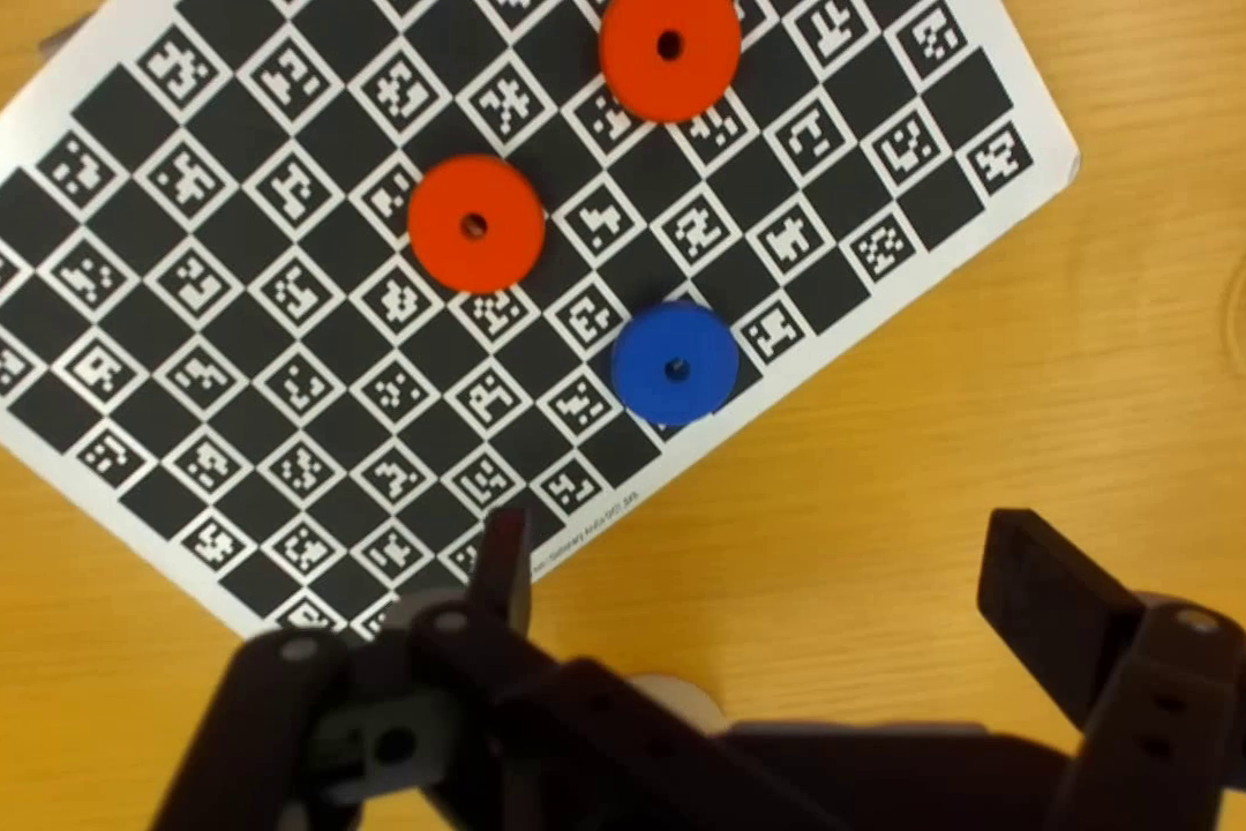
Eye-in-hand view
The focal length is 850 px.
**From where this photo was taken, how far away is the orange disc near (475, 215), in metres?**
0.236 metres

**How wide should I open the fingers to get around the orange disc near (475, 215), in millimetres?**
36 millimetres

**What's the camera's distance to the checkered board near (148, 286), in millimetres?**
239 millimetres

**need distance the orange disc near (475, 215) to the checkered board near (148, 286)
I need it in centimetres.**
9.5 centimetres

